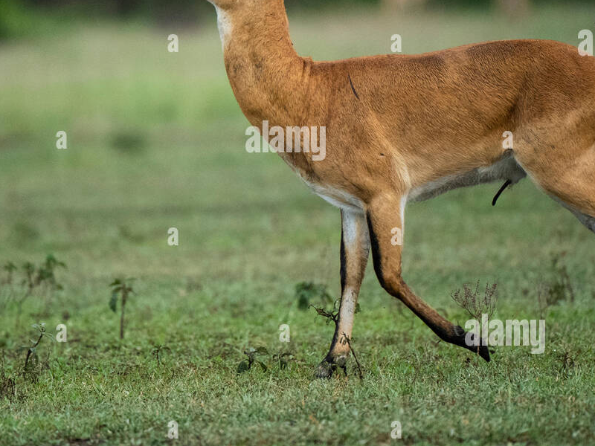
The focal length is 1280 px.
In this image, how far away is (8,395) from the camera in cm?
698

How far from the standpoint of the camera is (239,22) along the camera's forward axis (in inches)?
282

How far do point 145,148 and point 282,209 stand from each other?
5123 mm

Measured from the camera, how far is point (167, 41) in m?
28.6

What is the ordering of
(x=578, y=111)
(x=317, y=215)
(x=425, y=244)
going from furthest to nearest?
(x=317, y=215) > (x=425, y=244) > (x=578, y=111)

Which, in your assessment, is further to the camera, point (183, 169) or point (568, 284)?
point (183, 169)

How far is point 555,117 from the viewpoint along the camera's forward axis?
6821 millimetres

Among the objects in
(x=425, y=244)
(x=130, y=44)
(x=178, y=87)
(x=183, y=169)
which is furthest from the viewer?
(x=130, y=44)

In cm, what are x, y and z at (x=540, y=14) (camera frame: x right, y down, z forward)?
(533, -458, 2809)

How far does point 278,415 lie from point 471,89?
208cm

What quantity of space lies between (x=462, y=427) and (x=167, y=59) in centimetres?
1953

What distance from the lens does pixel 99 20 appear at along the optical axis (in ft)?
107

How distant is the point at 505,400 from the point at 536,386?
280mm

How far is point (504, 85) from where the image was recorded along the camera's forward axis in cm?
698

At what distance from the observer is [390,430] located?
20.0ft

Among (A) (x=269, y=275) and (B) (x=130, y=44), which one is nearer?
(A) (x=269, y=275)

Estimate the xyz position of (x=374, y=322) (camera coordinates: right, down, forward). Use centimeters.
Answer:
(51, 66, 856)

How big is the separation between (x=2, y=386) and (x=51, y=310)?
2386 millimetres

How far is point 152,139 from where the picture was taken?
18761mm

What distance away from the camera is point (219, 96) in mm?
21051

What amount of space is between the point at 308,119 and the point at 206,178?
8534mm

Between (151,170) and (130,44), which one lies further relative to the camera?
(130,44)

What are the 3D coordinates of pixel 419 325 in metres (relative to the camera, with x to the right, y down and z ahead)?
(0.80, 0.67, 8.46)
